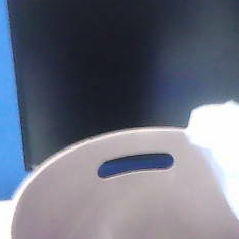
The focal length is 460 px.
front-most of the surface at (55, 52), the surface at (9, 61) ... the surface at (55, 52)
the surface at (84, 150) depth from viewpoint ... 15 in
camera proximity the surface at (172, 203) vs the surface at (209, 37) ... the surface at (172, 203)
range the surface at (209, 37) to the surface at (55, 52) ... 6 in
the surface at (42, 130) depth from viewpoint ... 20 in
the surface at (121, 113) observed depth ... 20 in
